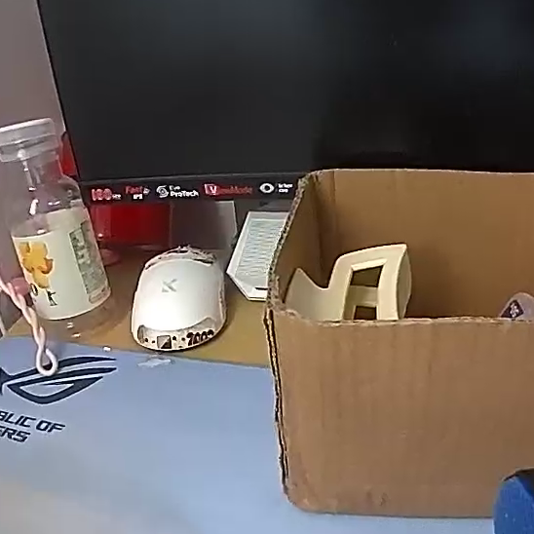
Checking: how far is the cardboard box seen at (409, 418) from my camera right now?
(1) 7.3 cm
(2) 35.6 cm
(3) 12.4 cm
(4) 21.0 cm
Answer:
4
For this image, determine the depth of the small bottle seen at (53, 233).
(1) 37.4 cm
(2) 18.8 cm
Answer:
1
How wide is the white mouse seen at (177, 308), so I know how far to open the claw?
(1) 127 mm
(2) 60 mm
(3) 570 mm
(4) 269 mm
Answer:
2
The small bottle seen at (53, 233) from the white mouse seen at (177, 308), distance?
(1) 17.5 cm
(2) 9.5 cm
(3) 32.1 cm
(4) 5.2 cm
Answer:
2
